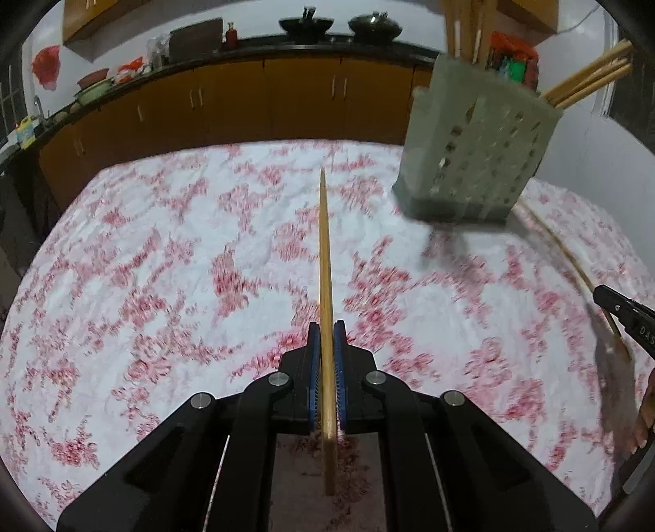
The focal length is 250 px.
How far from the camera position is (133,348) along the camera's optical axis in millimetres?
122

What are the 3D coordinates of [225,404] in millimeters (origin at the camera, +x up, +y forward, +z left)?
(-45, 67, 32)

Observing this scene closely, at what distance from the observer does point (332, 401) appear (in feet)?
0.280

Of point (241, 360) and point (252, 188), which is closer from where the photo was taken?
point (241, 360)

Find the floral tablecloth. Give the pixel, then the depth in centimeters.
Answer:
(164, 246), 18.0 centimeters

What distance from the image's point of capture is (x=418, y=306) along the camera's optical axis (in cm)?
15.6

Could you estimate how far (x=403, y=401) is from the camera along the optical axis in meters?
0.066

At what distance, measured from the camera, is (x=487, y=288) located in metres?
0.168

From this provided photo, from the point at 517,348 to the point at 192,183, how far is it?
0.337 metres

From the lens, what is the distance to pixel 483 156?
163mm

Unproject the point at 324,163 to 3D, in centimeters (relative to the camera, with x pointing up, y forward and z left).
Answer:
(11.6, 27.1, 0.2)

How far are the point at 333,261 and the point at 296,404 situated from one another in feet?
0.394

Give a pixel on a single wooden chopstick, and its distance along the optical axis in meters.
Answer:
[326, 254], 0.158 meters

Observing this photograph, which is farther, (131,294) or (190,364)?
(131,294)

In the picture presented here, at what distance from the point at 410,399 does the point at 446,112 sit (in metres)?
0.171

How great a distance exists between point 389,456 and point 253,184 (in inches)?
9.73

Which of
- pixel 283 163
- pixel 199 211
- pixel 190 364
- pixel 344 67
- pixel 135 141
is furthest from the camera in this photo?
pixel 135 141

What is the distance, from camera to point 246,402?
0.212 feet

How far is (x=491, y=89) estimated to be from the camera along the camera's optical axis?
0.373 feet
